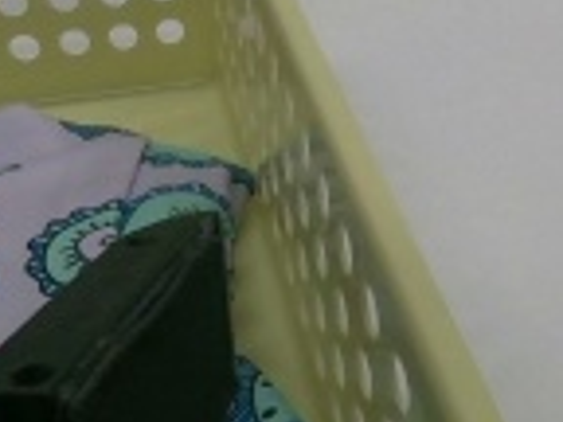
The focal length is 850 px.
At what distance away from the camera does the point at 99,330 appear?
0.234ft

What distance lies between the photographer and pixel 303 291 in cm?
19.8

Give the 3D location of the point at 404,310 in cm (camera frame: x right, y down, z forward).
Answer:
(1.8, 1.4, 12.1)

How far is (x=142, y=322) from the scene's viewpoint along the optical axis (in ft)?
0.245

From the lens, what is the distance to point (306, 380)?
8.00 inches

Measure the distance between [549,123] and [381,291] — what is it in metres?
0.177

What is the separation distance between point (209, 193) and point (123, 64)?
0.297ft

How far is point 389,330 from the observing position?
129mm

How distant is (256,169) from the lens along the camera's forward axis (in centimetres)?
24.9

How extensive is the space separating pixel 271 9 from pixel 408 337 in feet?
0.311

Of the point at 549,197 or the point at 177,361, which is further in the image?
the point at 549,197

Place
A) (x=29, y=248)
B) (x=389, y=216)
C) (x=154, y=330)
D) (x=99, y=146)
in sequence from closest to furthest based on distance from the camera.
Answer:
(x=154, y=330) → (x=389, y=216) → (x=29, y=248) → (x=99, y=146)

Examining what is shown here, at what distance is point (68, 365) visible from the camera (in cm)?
6.7

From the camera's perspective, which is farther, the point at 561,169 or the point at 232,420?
the point at 561,169

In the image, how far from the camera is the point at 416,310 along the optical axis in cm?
12.0

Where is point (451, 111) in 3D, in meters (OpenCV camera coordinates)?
(0.060, -0.035, 0.294)

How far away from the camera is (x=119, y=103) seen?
0.994 ft

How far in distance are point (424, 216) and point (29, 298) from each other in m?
0.113

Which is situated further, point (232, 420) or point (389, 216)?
point (232, 420)

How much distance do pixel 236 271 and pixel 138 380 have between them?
6.53 inches

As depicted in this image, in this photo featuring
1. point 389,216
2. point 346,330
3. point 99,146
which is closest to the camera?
point 389,216

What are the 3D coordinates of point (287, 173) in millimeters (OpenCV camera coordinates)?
(2, -8, 196)

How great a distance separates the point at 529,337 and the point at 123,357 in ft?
0.543
